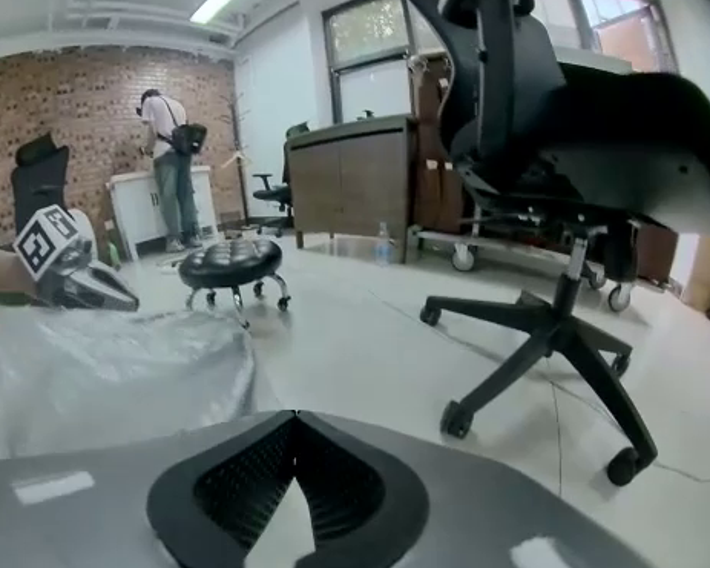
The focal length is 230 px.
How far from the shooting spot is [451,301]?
645mm

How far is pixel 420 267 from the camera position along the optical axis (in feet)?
4.144

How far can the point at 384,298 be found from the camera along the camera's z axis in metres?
0.899

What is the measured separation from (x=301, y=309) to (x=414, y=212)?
834 millimetres

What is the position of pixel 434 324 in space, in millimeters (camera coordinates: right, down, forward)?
(250, 123, 723)

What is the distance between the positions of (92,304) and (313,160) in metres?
1.408

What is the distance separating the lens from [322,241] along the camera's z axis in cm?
185.5

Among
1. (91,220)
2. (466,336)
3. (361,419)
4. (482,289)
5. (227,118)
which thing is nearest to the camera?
(361,419)

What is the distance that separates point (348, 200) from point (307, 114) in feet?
5.612

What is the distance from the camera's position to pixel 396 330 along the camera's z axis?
69.8 centimetres

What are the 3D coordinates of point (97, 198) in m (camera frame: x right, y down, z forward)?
(-2.509, -0.966, 1.383)

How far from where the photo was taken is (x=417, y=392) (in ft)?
1.566

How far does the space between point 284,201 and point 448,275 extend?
5.585 feet

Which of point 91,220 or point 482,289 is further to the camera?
point 91,220

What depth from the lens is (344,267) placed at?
1240 millimetres

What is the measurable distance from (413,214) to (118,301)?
1.292 metres

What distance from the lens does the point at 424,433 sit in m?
0.382

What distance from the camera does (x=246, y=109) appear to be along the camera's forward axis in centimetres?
244.4

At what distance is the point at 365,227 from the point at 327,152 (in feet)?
1.645

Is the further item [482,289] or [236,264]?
[482,289]

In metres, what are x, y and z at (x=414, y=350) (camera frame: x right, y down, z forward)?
(0.163, 0.174, 0.610)

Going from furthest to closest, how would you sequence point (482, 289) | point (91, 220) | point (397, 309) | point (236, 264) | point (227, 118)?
point (227, 118), point (91, 220), point (482, 289), point (397, 309), point (236, 264)

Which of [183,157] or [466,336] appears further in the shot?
[183,157]
